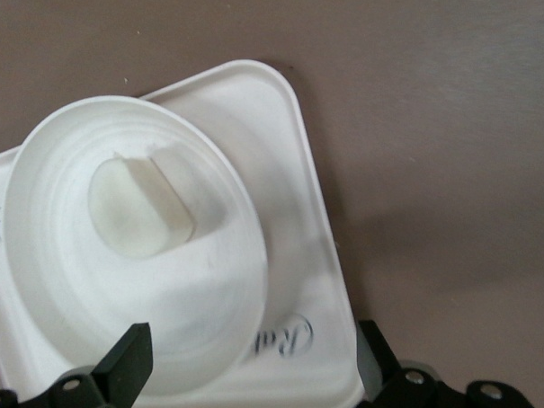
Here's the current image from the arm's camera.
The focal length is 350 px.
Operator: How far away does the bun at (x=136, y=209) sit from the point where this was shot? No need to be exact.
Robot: 9 inches
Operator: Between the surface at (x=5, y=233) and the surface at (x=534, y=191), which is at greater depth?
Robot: the surface at (x=5, y=233)
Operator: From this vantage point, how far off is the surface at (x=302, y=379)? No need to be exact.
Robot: 9 inches
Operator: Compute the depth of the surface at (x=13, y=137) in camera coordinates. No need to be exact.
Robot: 11 inches
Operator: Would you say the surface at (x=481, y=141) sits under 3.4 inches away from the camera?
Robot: nope
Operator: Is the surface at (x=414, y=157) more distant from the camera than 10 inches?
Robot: nope
